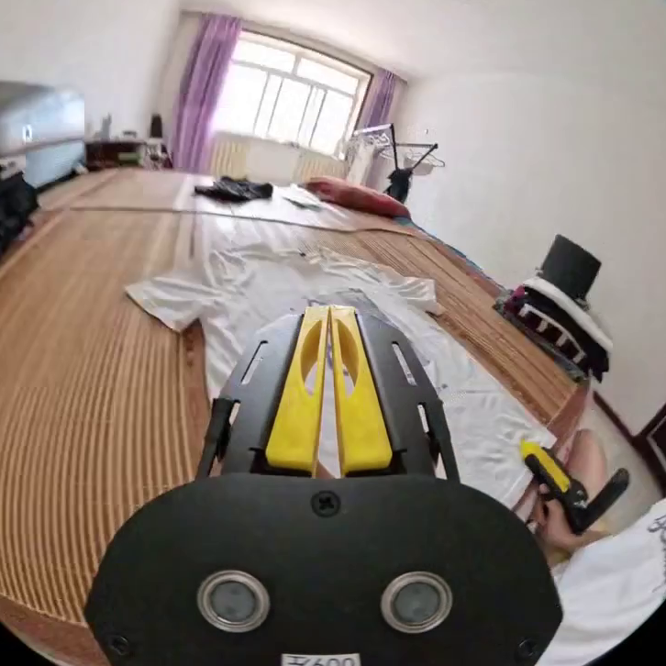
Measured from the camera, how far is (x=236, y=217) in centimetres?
90.5

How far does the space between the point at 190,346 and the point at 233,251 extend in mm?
382

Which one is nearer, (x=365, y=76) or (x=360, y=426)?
(x=360, y=426)

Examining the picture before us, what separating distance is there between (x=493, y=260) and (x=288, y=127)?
345.5 cm

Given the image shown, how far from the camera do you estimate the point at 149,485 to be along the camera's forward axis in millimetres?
216

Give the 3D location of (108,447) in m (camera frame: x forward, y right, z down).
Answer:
(0.222, -0.261, 0.143)

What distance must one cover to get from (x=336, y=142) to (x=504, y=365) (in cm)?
427.8

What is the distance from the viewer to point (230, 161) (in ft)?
9.889

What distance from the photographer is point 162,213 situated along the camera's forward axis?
766 millimetres

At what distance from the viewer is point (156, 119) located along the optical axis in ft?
6.969

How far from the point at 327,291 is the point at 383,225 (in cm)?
93.0

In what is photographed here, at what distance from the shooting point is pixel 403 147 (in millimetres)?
2927

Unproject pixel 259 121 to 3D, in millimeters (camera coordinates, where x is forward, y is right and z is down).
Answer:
(2894, -1064, -3048)

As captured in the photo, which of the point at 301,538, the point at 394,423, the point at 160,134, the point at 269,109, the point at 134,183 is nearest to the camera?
the point at 301,538

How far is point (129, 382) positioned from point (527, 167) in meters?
3.513

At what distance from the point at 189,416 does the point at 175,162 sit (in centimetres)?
369.0

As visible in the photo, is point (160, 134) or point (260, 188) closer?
point (260, 188)

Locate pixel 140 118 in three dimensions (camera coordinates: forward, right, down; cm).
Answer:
(183.7, -226.2, -245.1)

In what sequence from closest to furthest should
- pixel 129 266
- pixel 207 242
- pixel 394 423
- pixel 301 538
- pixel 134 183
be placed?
pixel 301 538 < pixel 394 423 < pixel 129 266 < pixel 207 242 < pixel 134 183

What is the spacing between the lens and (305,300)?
608mm

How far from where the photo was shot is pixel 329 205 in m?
1.444

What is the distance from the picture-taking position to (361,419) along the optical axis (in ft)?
0.250

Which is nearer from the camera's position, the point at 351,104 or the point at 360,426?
the point at 360,426
